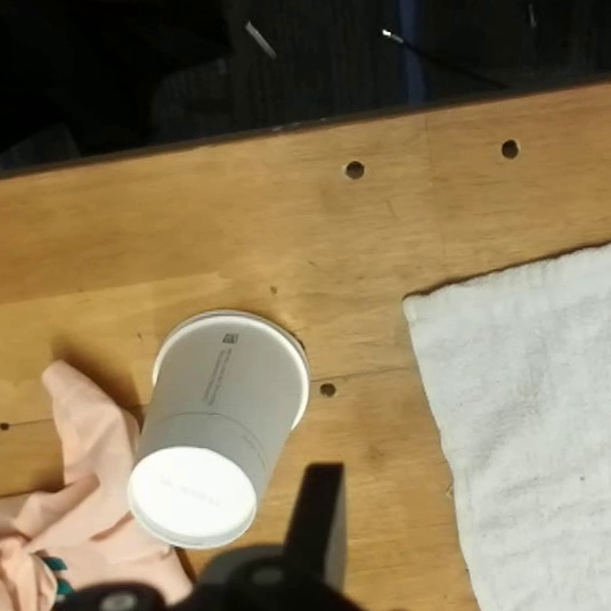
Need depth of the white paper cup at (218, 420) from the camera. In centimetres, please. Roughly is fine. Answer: 40
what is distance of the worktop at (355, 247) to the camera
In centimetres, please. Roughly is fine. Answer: 46
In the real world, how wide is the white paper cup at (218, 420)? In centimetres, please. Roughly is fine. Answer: 7
